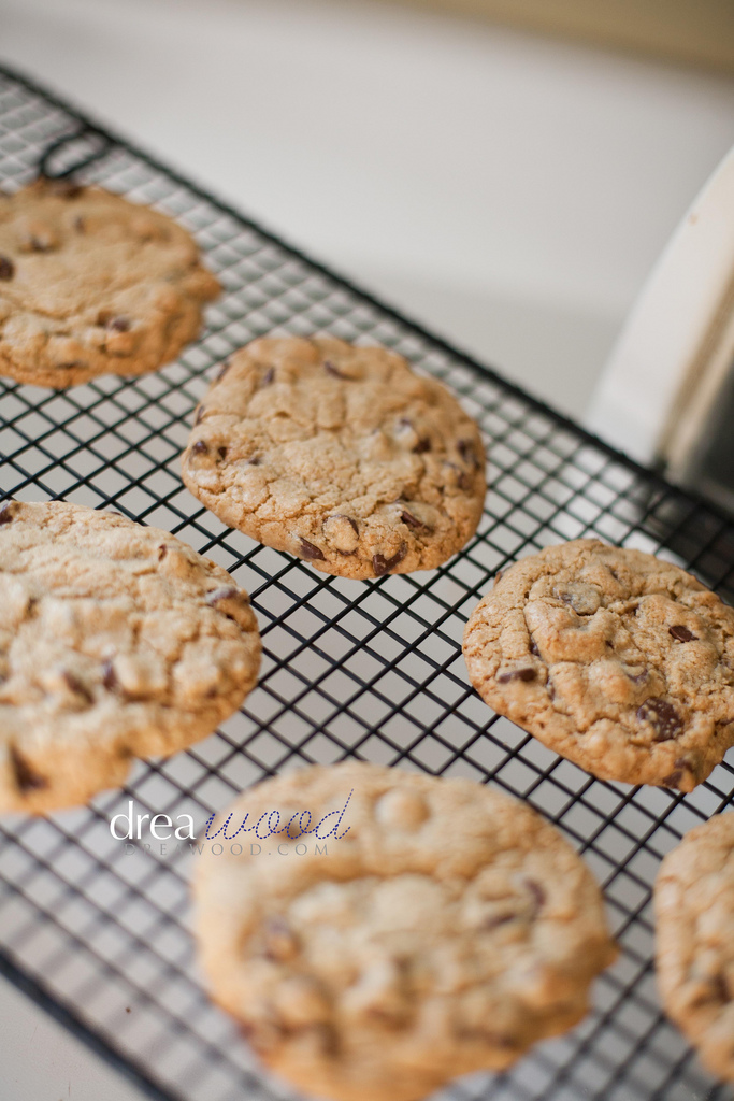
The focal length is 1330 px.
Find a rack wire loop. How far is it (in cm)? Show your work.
Location: (65, 145)
Opposite edges: (38, 172), (109, 136)
Apparent size = sqrt((109 - 38)^2 + (172 - 136)^2) = 80 px
Real size: about 2.6 cm
Depth = focal length * real size / apparent size = 1330 * 2.6 / 80 = 43.2 cm
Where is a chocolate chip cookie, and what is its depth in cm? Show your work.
Location: (336, 457)
Opposite edges: (198, 411), (483, 503)
Apparent size = sqrt((483 - 198)^2 + (503 - 411)^2) = 299 px
Real size: about 8.3 cm
Depth = focal length * real size / apparent size = 1330 * 8.3 / 299 = 36.9 cm
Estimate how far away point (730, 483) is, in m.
0.391
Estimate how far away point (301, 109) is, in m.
0.537
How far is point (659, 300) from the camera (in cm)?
39.4
